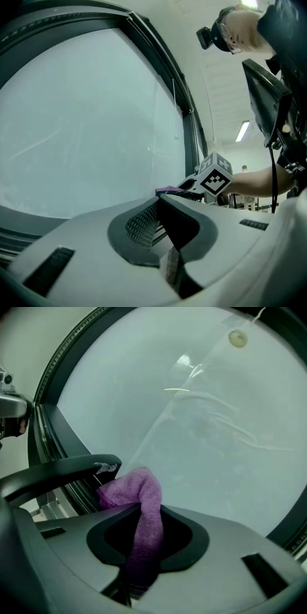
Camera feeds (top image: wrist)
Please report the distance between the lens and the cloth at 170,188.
280 millimeters
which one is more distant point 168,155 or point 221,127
point 221,127
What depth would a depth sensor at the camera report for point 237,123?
1878 millimeters
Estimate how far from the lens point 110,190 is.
169 millimeters
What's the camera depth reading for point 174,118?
563 millimeters
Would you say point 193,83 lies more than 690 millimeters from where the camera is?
yes
